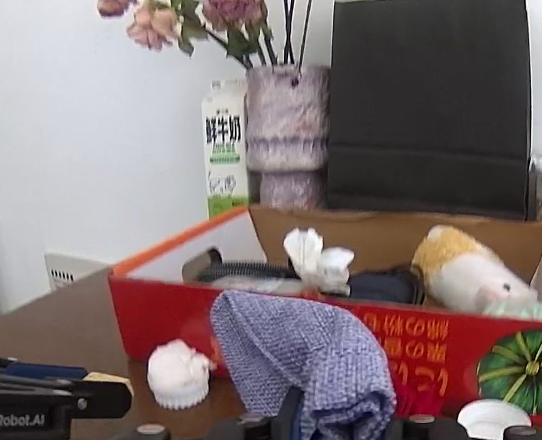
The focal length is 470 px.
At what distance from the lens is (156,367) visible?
28.4 cm

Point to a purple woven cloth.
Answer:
(310, 356)

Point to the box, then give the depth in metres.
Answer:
(524, 356), 0.215 metres

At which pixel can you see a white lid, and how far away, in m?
(492,418), 0.213 m

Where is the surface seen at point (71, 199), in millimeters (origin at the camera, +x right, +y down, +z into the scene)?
(-526, -68, 1159)

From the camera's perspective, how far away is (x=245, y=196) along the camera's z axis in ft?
2.38

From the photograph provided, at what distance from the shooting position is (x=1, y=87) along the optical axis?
4.241 ft

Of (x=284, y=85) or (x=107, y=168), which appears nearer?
(x=284, y=85)

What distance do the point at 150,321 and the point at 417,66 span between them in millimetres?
420

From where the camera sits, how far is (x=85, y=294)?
0.50 metres

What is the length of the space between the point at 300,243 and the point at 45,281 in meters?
1.24

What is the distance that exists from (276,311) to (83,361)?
0.26m

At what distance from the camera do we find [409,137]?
1.794ft

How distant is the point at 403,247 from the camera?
461mm

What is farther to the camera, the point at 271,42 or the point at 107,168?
the point at 107,168

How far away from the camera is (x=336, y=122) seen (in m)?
0.59

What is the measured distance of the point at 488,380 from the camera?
0.23 m

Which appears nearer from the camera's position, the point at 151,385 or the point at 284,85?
the point at 151,385

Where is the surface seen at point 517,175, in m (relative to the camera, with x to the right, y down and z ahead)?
(0.273, -0.058, 0.473)

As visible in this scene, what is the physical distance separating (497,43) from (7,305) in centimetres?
176.5
